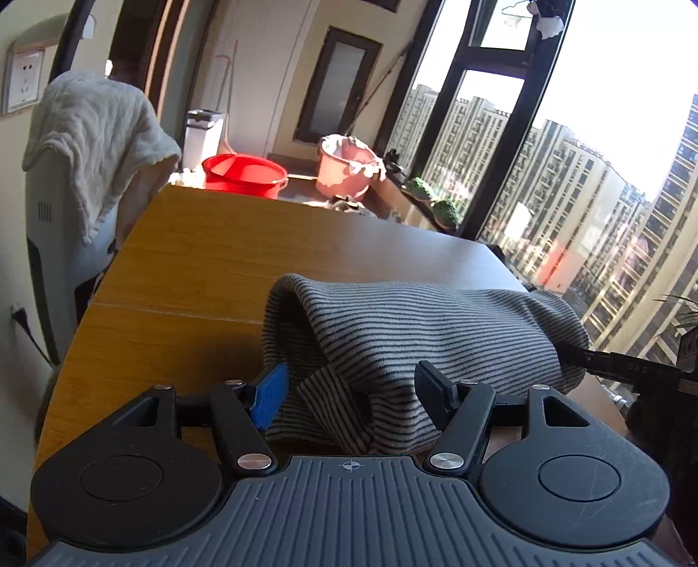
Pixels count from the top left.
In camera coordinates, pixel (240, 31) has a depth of 65.0 in.
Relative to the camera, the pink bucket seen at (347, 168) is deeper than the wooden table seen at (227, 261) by 63.0 in.
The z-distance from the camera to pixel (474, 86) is 59.6 in.
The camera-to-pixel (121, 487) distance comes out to 1.7 in.
